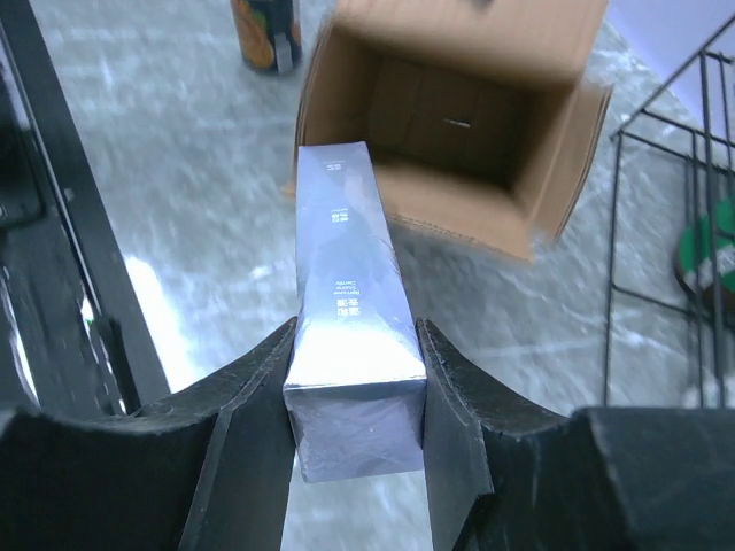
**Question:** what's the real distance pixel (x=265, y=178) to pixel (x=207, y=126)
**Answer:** 9.6 cm

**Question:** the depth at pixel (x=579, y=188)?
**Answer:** 25.8 cm

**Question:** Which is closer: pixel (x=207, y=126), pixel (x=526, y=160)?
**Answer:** pixel (x=526, y=160)

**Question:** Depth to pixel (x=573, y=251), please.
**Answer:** 49.6 cm

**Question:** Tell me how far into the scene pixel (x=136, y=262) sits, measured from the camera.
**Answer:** 44.3 cm

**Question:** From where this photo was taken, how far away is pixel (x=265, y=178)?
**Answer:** 49.1 cm

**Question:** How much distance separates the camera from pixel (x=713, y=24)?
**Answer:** 53.5 cm

